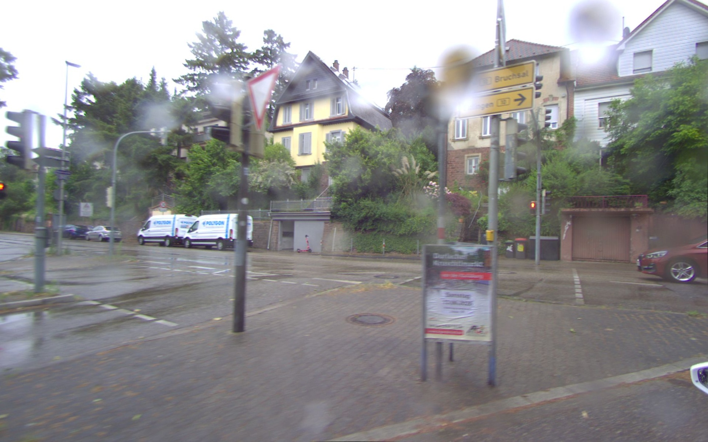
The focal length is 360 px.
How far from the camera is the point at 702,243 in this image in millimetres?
9708

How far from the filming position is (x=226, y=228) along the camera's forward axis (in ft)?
80.6

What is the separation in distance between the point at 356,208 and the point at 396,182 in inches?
134

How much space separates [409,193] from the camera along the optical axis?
24837 millimetres

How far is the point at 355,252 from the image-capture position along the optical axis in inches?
857

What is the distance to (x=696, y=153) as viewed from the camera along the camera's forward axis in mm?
19111

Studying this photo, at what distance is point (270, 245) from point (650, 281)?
23.2m

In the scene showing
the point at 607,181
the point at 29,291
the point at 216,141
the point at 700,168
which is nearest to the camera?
the point at 29,291

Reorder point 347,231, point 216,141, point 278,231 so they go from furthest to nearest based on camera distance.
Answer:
point 216,141 > point 278,231 > point 347,231

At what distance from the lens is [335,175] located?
80.2ft

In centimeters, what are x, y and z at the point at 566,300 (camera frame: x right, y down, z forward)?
(408, 144, 707)

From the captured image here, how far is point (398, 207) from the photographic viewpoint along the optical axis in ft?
75.3

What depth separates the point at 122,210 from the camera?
40943mm

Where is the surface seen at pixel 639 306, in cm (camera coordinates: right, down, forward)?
(494, 139, 635)

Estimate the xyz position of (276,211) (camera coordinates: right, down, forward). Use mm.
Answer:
(-6111, -870, 27602)

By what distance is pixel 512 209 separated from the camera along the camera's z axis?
773 inches

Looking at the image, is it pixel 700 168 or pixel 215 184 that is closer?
pixel 700 168

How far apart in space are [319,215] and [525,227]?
43.4 feet

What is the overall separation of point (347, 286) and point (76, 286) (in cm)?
609

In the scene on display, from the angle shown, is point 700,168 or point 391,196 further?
point 391,196

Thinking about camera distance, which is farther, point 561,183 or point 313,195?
point 313,195

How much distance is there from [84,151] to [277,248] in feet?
108

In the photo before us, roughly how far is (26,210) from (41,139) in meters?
62.2
